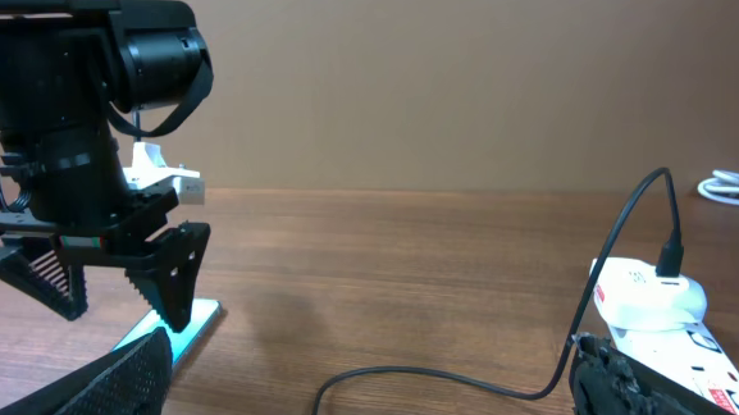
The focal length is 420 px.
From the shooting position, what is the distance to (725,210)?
51.9 centimetres

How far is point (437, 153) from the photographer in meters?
0.608

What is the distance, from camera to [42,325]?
16.03 inches

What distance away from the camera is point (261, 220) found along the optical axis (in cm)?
58.3

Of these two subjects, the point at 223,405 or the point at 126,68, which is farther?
the point at 223,405

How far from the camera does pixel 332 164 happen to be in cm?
64.7

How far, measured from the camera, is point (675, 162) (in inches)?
21.82

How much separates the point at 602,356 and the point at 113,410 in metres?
0.094

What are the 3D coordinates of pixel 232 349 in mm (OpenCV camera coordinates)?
(-119, 122, 361)

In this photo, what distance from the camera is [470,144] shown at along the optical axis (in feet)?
1.945

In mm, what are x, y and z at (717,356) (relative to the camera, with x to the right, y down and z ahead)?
(245, 105, 289)

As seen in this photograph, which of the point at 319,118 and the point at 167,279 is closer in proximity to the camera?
the point at 167,279

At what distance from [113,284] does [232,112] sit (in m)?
0.301

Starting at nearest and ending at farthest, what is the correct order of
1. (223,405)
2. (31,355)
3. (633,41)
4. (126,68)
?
(126,68) → (223,405) → (31,355) → (633,41)

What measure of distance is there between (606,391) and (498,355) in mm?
271

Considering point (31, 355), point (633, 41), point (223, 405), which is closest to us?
point (223, 405)

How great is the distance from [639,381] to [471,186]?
0.564 metres

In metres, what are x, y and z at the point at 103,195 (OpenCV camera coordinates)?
(-0.168, -0.008, 0.261)

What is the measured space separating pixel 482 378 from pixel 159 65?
0.314 meters

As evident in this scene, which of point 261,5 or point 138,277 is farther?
point 261,5

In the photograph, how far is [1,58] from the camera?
21.8 cm

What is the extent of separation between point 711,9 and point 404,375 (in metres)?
0.534

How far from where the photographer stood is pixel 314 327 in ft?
1.242
